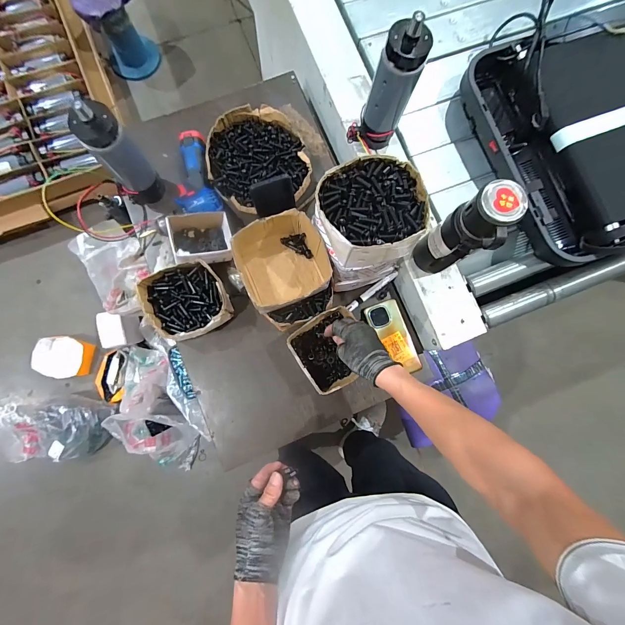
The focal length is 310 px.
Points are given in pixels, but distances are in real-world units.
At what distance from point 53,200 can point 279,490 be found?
1.43m

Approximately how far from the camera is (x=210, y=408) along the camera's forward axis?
649mm

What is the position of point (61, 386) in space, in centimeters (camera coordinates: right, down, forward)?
(-103.1, 30.2, 127.2)

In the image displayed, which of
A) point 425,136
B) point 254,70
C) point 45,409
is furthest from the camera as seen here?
point 254,70

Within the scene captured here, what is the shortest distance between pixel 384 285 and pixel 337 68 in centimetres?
49.2

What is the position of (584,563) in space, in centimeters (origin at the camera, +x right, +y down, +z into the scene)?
(21.0, 19.4, 24.0)

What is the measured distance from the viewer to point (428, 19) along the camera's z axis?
0.71 m

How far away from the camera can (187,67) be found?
1.46m

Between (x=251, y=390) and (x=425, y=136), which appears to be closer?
(x=251, y=390)

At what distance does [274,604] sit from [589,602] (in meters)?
0.35

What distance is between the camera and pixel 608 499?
1419 millimetres

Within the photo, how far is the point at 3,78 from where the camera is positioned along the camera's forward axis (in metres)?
1.19

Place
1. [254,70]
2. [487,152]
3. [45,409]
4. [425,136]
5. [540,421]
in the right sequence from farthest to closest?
1. [540,421]
2. [254,70]
3. [45,409]
4. [425,136]
5. [487,152]

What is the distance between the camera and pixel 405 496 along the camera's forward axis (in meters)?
0.51

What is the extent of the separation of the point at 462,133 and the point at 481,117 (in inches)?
2.29

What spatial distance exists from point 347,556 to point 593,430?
1.65m

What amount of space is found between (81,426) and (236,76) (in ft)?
4.90

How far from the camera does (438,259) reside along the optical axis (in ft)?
1.79

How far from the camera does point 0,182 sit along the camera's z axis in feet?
3.79

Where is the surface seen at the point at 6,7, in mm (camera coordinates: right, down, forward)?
(-1210, -1206, 1225)

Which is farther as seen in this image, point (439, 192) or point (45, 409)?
point (45, 409)

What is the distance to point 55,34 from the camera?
1.22 metres

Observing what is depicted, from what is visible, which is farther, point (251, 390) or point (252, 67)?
point (252, 67)
